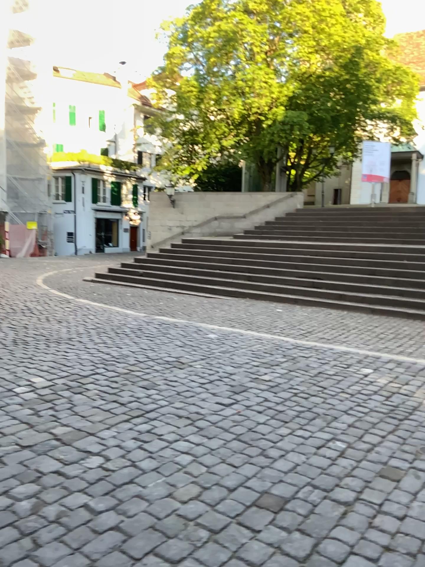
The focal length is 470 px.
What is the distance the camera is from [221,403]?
3764 mm

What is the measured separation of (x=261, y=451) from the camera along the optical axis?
2875mm

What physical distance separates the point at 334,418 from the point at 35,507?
2.18m

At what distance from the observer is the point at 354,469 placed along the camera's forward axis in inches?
106

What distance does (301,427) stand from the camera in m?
3.31

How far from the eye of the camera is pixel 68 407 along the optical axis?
3.54m

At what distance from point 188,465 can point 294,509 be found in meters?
0.67

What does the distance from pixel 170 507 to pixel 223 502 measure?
10.2 inches

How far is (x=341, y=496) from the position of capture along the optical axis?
7.82 feet

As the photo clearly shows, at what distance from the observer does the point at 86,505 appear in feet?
7.27

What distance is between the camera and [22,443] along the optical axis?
9.47 ft

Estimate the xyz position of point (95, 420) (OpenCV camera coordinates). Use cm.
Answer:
(-81, 100, 328)

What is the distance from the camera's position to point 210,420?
11.0 feet

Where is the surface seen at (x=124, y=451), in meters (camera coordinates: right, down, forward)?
(-0.52, 1.04, 2.81)

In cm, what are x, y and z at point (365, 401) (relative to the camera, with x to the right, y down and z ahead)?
(130, 104, 397)
